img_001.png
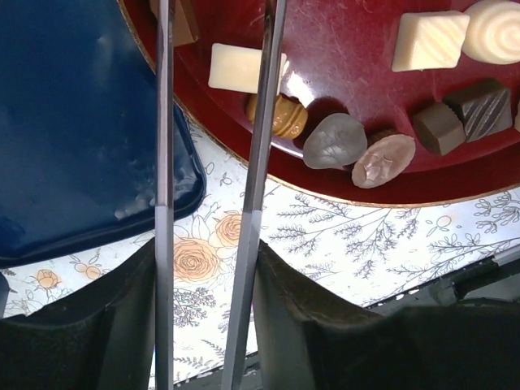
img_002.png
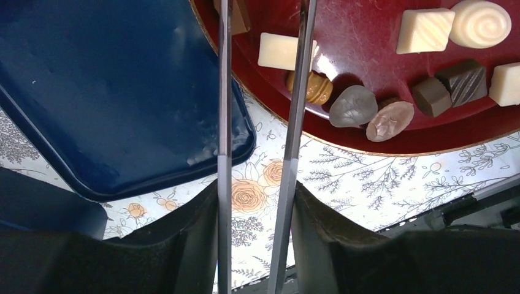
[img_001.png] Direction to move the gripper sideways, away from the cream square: left.
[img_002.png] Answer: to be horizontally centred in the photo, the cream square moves left.
